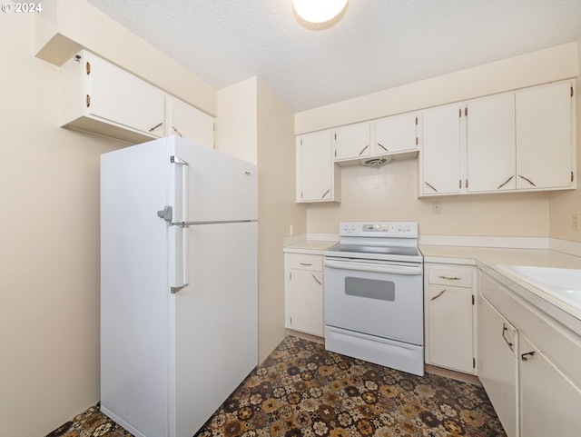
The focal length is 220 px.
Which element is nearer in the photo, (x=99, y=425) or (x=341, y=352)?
(x=99, y=425)

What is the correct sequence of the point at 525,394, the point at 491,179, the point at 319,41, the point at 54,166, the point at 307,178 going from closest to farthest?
the point at 525,394 < the point at 54,166 < the point at 319,41 < the point at 491,179 < the point at 307,178

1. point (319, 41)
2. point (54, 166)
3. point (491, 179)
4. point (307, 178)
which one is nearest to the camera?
point (54, 166)

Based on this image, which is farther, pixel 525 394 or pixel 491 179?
pixel 491 179

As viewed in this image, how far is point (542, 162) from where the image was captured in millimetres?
1678

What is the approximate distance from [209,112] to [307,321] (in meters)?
2.22

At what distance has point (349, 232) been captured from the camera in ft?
7.97

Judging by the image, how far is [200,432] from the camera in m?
1.26

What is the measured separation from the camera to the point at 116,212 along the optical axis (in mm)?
1289

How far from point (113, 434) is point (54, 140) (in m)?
1.77

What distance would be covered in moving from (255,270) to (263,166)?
0.93 metres

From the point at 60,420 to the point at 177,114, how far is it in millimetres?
2130

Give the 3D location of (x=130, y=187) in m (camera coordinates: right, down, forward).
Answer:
(-0.91, -0.17, 1.23)

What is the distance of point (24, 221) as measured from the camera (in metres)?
1.19

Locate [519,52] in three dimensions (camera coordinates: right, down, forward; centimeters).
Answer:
(177, -128, 167)

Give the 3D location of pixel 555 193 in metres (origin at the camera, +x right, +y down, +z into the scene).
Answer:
(2.22, -0.21, 1.82)

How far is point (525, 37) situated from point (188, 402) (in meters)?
3.19

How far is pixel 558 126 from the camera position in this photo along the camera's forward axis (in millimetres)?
1631

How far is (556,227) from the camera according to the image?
1.80 m

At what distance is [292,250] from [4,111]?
6.82 ft

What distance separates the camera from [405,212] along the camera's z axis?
2379mm

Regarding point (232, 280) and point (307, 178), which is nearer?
point (232, 280)

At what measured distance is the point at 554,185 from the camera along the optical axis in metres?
1.65
